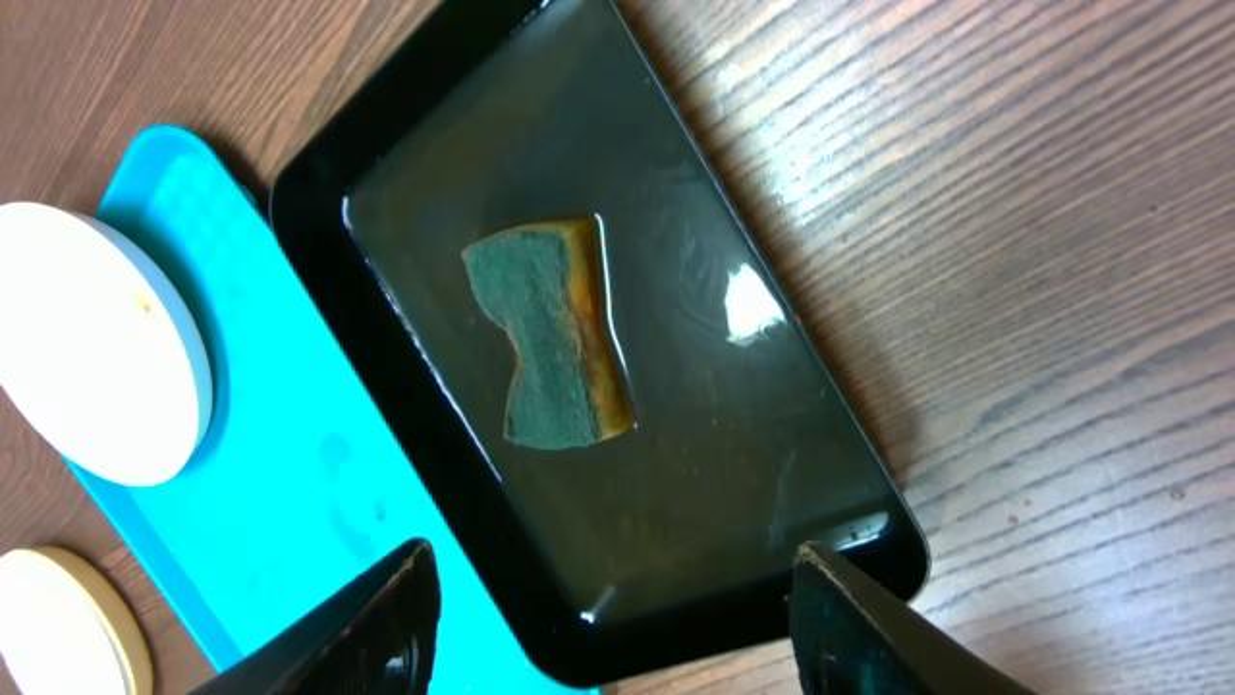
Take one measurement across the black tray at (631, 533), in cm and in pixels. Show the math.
Real size ≈ 27.8 cm
Opposite edges: (401, 46), (752, 644)
Apparent size = √((752 − 401)² + (644 − 46)²) = 693 px
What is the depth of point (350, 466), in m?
0.362
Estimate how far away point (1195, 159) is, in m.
0.187
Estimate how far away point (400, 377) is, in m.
0.305
